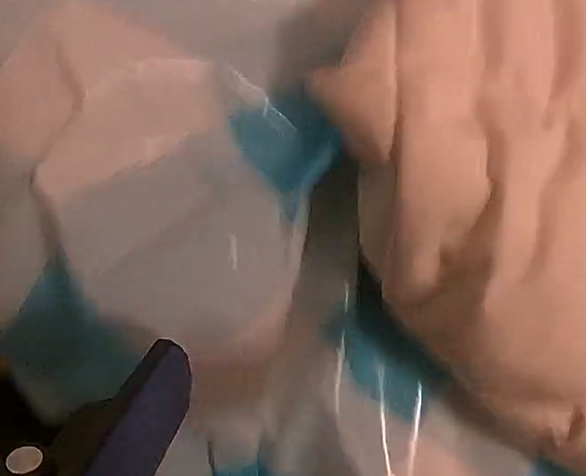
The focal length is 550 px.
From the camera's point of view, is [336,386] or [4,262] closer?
[4,262]

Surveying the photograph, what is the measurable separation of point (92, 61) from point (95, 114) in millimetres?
15

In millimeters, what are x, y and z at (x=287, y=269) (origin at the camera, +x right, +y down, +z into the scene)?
(-2, 9, 164)

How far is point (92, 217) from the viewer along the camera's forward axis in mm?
137

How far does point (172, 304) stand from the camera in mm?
147

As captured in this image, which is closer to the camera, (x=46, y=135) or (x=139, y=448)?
(x=139, y=448)

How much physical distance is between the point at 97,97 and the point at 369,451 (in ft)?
0.435

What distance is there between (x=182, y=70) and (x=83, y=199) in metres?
0.047

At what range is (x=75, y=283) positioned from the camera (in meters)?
0.135

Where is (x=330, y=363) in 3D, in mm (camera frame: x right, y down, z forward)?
(11, 38, 166)

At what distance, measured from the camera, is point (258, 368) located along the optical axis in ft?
0.524

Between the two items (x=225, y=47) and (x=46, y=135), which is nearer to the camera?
(x=46, y=135)

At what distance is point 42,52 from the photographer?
13.3 cm

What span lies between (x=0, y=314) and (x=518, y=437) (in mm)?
182

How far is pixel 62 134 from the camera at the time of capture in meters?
0.134

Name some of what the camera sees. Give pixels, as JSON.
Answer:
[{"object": "pale cream quilted garment", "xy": [578, 183]}]

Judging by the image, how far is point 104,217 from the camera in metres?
0.139

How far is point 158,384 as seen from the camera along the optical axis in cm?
10.4
